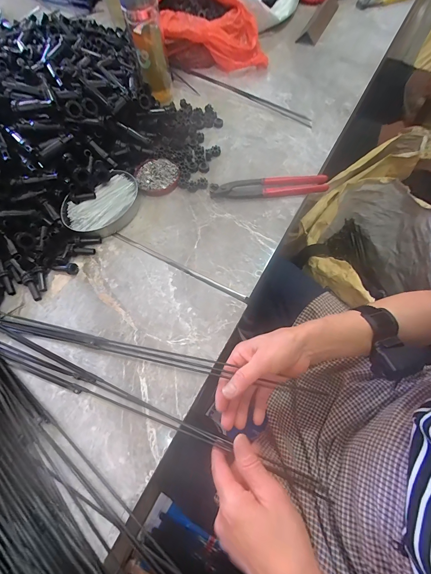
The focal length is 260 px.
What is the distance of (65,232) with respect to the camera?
1.369ft

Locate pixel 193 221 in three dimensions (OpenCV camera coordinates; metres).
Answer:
(-0.036, -0.111, 0.443)

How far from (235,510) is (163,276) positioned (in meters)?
0.292

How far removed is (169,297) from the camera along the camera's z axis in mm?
387

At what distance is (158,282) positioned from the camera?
39.9cm

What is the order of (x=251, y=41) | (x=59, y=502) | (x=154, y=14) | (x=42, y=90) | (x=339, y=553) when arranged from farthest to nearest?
(x=251, y=41), (x=154, y=14), (x=42, y=90), (x=339, y=553), (x=59, y=502)

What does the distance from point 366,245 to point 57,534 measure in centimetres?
89.9

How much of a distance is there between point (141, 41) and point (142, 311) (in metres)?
0.493

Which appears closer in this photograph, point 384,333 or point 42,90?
point 384,333

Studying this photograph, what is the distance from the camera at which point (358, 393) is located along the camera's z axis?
0.432m

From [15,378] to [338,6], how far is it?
107.7 cm

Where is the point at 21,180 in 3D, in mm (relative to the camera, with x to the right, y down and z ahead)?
(-304, -168, 413)

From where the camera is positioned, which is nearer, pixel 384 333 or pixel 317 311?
pixel 384 333

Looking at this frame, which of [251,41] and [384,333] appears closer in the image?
[384,333]

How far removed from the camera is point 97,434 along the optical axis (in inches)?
12.46

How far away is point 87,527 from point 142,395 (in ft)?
0.444

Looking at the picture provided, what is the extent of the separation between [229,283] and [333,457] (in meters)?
0.319

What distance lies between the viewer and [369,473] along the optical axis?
0.383 metres

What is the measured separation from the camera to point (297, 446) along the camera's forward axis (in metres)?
0.437

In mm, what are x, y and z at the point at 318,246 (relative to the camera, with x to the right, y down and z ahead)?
(225, -89, 576)

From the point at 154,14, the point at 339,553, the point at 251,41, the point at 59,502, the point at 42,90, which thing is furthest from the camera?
the point at 251,41

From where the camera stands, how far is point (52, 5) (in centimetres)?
76.0

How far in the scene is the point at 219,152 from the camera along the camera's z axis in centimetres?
49.9
